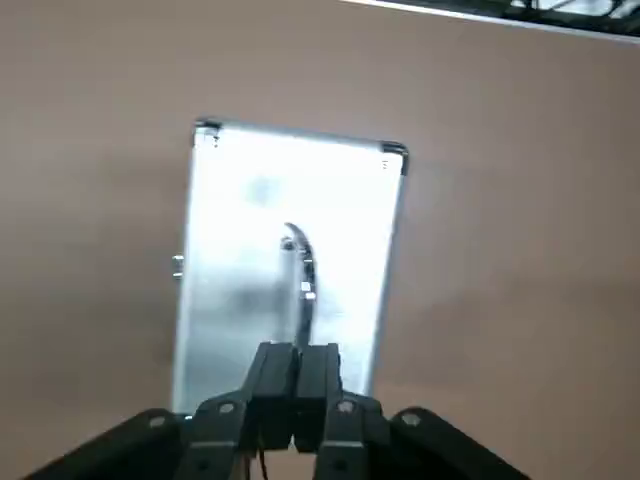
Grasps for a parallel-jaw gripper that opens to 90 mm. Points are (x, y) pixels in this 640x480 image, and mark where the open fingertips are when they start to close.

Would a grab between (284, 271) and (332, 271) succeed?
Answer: Yes

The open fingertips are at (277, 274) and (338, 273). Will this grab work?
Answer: Yes

